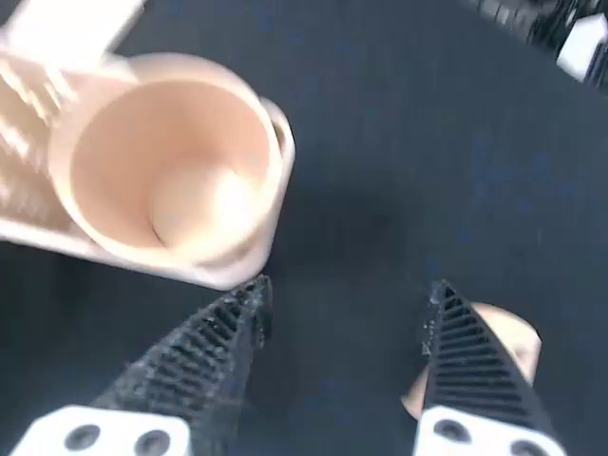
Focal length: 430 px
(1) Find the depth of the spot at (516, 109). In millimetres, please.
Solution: The camera is 420 mm from the spot at (516, 109).
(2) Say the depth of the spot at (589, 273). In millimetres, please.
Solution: The spot at (589, 273) sits about 396 mm away.
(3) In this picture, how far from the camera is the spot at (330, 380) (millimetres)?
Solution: Approximately 324 mm.
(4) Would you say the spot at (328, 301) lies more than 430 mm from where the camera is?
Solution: No.
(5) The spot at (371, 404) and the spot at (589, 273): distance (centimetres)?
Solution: It comes to 23.9 cm.
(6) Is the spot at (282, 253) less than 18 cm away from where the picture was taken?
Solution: No.
